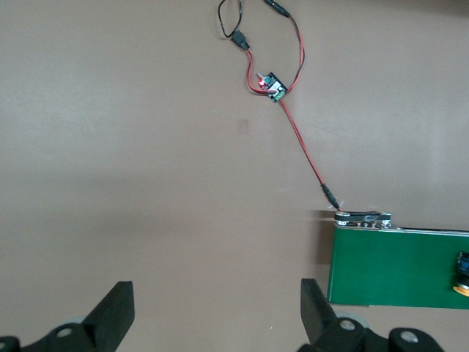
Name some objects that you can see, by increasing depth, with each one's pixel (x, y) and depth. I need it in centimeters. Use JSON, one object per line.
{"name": "green box", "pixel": [378, 265], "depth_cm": 53.7}
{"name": "small green circuit board", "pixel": [270, 82], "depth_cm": 54.7}

